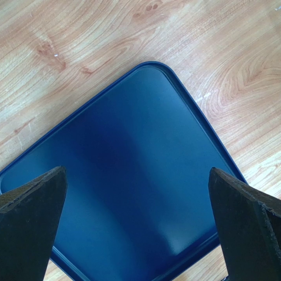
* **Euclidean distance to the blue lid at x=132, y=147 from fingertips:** 8 centimetres
